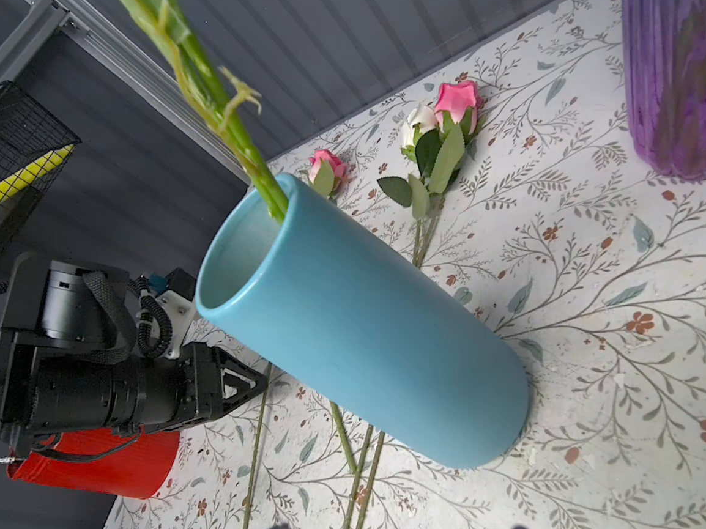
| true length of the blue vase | 21.8 centimetres |
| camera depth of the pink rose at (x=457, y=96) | 44.6 centimetres |
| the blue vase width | 7.6 centimetres |
